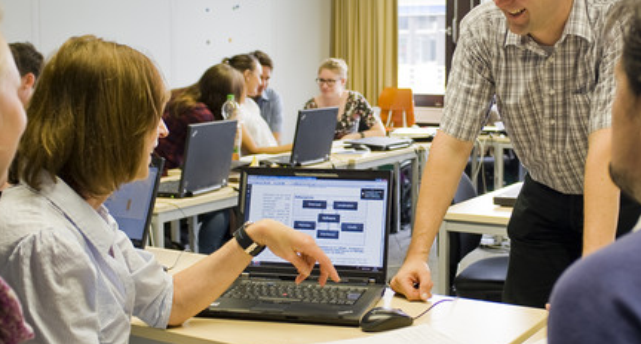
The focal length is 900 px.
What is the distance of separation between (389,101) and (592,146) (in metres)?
6.22

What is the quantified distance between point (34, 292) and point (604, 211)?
1.14 metres

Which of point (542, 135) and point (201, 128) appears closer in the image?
point (542, 135)

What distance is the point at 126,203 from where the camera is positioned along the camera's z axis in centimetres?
289

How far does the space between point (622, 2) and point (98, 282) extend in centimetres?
96

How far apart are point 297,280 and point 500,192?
1949 mm

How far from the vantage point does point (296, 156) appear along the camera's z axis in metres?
4.87

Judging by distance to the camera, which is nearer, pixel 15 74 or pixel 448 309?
pixel 15 74

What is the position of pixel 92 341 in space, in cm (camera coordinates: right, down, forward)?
(-35, 26, 142)

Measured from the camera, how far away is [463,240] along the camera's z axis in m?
3.59

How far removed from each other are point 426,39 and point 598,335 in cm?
837

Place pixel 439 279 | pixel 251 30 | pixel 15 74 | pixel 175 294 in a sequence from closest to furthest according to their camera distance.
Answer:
pixel 15 74 → pixel 175 294 → pixel 439 279 → pixel 251 30

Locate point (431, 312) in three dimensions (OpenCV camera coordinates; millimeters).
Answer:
(242, 307, 1957)

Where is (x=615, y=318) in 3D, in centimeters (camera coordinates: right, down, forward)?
(25, 12, 75)

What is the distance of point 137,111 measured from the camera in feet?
5.05

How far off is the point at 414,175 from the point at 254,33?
243 cm

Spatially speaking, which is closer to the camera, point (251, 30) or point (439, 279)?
point (439, 279)

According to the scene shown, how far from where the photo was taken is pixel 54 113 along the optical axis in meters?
1.52

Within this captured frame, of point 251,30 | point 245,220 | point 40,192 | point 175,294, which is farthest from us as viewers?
point 251,30

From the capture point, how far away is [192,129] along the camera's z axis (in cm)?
370

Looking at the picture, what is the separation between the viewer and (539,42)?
7.07 ft

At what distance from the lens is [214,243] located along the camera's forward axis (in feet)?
15.1

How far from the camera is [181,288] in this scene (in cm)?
189
